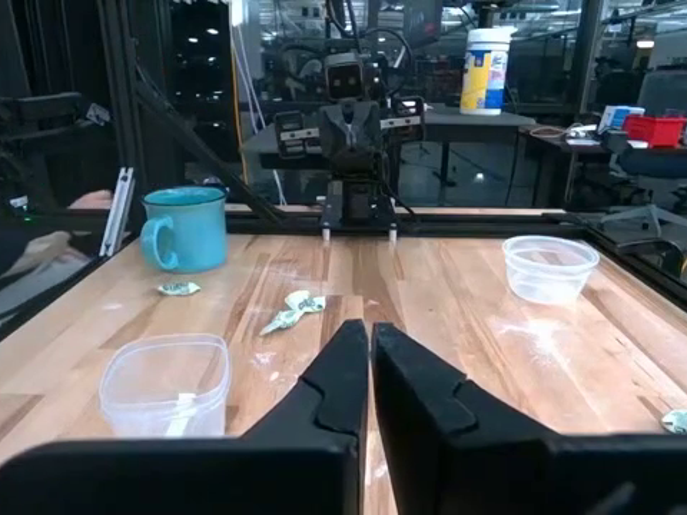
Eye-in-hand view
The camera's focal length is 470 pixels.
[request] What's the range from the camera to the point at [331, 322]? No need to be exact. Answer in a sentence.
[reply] The point at [331, 322] sits 20 in from the camera.
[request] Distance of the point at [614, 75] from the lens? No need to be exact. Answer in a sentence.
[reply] The point at [614, 75] has a depth from the camera of 129 in.
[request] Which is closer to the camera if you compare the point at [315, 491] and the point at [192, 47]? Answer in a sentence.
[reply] Depth-wise, of the point at [315, 491] and the point at [192, 47], the nearer is the point at [315, 491].
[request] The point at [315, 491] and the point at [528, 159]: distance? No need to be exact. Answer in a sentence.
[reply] The 3D distance between the point at [315, 491] and the point at [528, 159] comes to 140 in.
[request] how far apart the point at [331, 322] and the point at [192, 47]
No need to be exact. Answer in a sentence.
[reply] The Euclidean distance from the point at [331, 322] to the point at [192, 47] measures 114 in.
